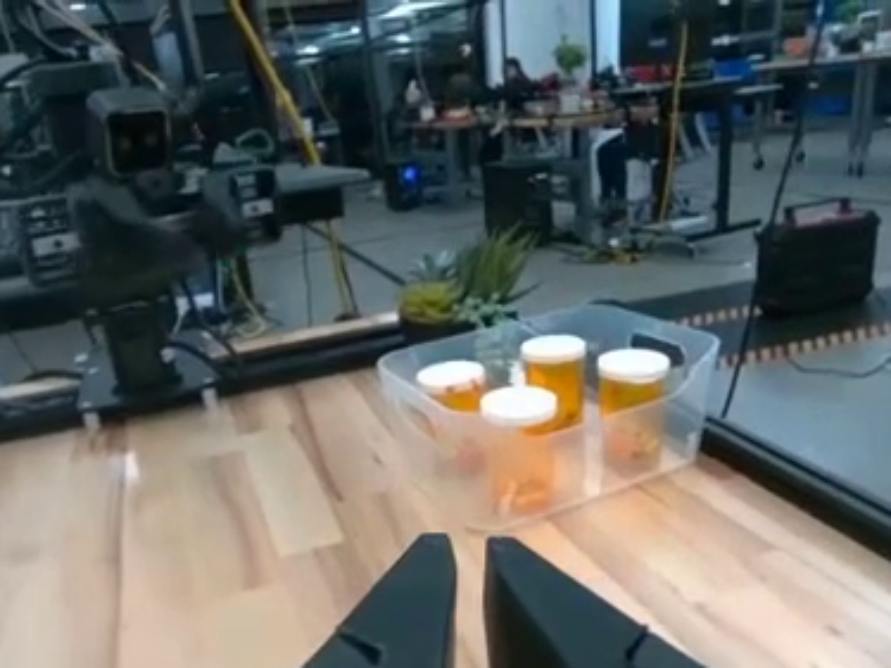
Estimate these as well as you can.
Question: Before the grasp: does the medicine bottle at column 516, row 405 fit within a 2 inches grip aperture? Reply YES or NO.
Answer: YES.

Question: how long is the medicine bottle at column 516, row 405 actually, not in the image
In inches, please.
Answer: Approximately 3.0 inches.

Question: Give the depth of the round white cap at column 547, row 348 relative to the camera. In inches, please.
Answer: Approximately 21.4 inches.

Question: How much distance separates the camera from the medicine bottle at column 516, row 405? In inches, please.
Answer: Approximately 18.2 inches.

